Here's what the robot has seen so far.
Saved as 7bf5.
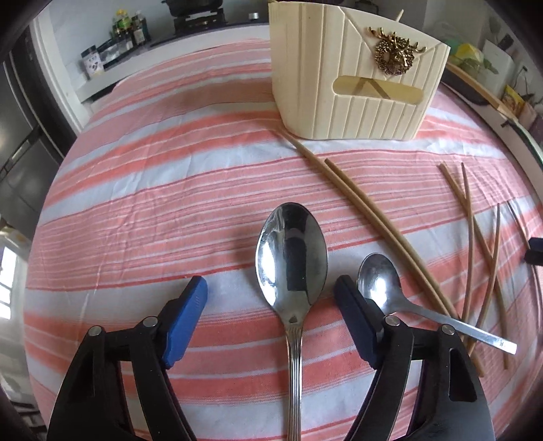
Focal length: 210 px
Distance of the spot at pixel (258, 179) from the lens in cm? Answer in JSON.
{"result_cm": 15.7}
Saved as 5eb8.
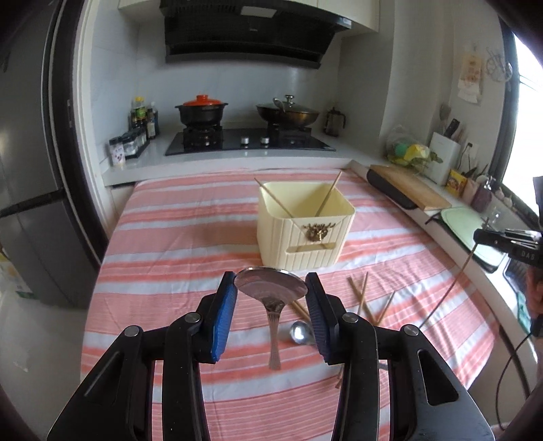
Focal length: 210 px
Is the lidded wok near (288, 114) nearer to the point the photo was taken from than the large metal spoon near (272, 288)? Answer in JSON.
{"result": false}
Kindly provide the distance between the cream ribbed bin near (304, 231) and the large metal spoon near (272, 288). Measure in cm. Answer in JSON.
{"result_cm": 24.5}
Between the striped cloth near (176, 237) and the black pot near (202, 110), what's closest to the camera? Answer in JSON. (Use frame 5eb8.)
{"result": "striped cloth"}
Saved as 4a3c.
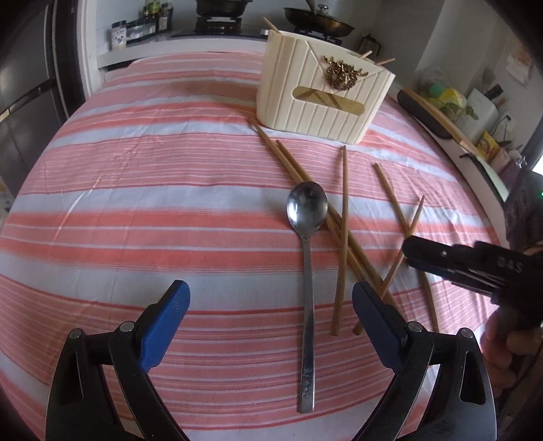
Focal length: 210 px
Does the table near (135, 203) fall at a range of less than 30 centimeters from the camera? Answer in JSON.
{"result": true}
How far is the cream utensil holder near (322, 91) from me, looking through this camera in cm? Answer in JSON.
{"result_cm": 20.6}
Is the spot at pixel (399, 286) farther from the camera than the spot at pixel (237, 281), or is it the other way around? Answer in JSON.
{"result": "spot at pixel (399, 286)"}
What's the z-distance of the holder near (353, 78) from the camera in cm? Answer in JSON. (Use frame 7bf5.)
{"result_cm": 12.4}
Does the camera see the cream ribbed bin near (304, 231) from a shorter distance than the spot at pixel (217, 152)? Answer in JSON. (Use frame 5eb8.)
{"result": true}
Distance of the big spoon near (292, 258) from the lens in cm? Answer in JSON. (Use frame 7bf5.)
{"result_cm": 11.1}
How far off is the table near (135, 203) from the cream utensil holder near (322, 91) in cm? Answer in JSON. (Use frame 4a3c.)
{"result_cm": 23.2}
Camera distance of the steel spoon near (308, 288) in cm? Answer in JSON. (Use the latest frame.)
{"result_cm": 14.7}
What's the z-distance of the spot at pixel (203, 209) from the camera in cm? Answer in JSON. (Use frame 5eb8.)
{"result_cm": 53.6}
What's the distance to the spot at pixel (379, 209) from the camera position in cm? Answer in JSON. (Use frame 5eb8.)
{"result_cm": 62.1}
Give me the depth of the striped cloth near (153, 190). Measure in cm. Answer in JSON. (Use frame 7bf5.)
{"result_cm": 15.7}
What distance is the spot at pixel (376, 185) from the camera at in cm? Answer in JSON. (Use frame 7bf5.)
{"result_cm": 15.2}
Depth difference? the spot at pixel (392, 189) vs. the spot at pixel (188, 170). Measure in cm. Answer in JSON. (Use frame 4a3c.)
{"result_cm": 5.4}
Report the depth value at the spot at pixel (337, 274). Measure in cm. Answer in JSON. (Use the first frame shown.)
{"result_cm": 12.0}
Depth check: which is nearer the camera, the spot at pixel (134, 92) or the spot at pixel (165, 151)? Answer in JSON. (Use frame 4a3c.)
{"result": "spot at pixel (165, 151)"}
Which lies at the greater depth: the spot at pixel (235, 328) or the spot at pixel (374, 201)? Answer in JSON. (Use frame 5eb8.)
{"result": "spot at pixel (374, 201)"}
